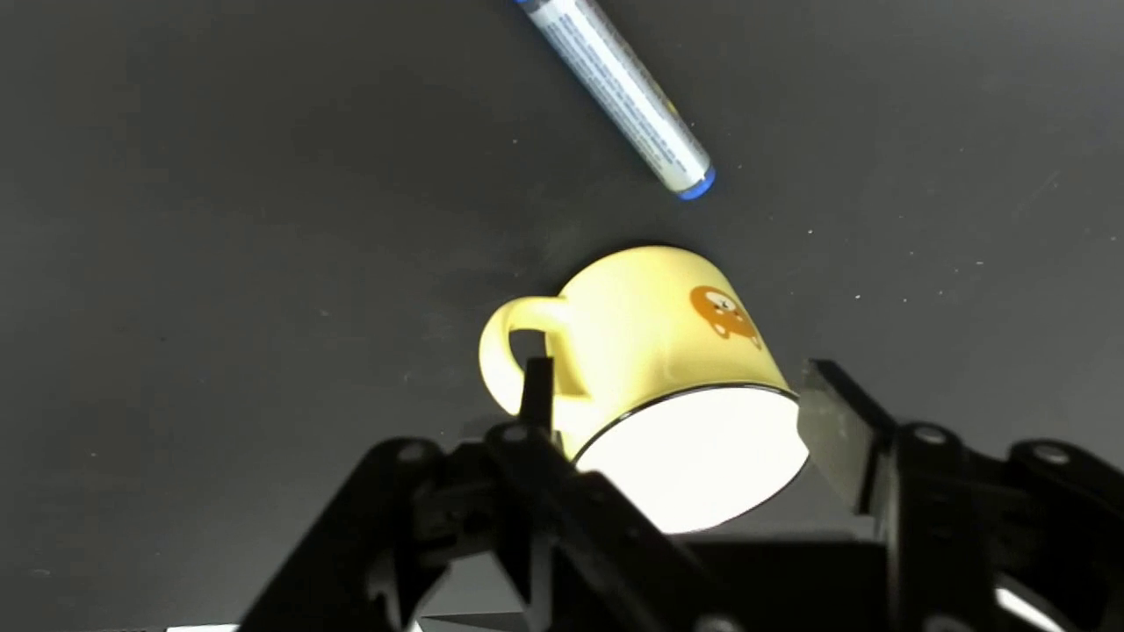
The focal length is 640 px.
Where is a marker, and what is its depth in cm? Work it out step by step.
Location: (626, 96)
Edges: (599, 105), (646, 66)
Apparent span = sqrt((646 - 599)^2 + (105 - 66)^2) = 61 px
Real span: about 2.0 cm
Distance from the camera = focal length * real span / apparent span = 640 * 2.0 / 61 = 21.0 cm
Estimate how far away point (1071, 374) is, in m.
0.402
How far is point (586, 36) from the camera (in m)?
0.209
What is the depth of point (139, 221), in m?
0.233
